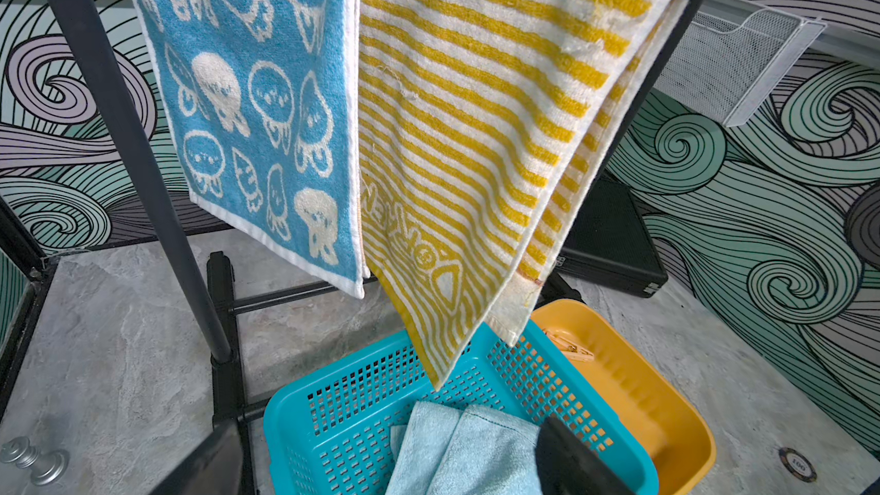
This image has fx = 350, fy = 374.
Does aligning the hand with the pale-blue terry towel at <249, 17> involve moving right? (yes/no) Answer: No.
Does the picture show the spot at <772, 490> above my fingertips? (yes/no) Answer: No.
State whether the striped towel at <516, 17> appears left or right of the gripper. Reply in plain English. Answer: Compared with the jaws, the striped towel at <516, 17> is off to the right.
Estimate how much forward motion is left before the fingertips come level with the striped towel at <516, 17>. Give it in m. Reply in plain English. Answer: Ignoring sideways offset, the striped towel at <516, 17> is ahead of the fingertips along the approach axis by 0.149 meters.
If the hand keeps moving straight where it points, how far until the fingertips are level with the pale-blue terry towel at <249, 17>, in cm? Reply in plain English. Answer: Looking down the gripper's axis, the fingertips are behind the pale-blue terry towel at <249, 17> by 19.9 centimeters.
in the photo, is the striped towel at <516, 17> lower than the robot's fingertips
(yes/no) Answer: No.
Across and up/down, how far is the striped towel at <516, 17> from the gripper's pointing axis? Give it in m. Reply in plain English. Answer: In the gripper's own frame, pointing the fingers straight at the striped towel at <516, 17> calls for a shift of 0.068 meters right and 0.101 meters up.
